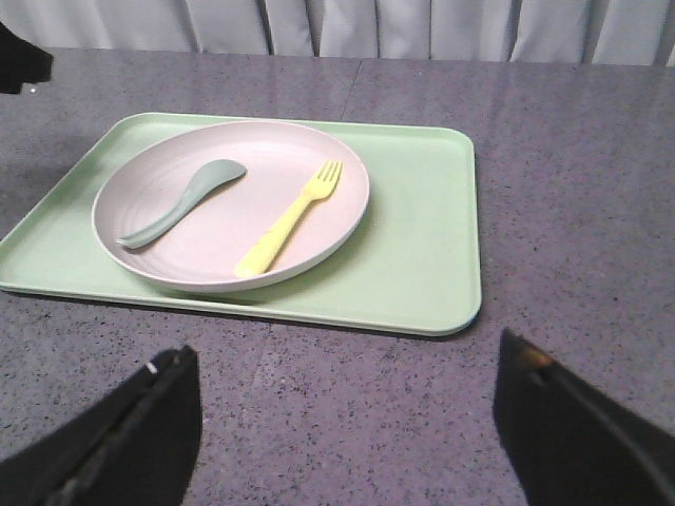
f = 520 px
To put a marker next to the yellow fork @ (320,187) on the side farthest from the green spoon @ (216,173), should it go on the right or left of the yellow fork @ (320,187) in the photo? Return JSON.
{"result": "right"}

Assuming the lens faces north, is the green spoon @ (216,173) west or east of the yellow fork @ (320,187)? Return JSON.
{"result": "west"}

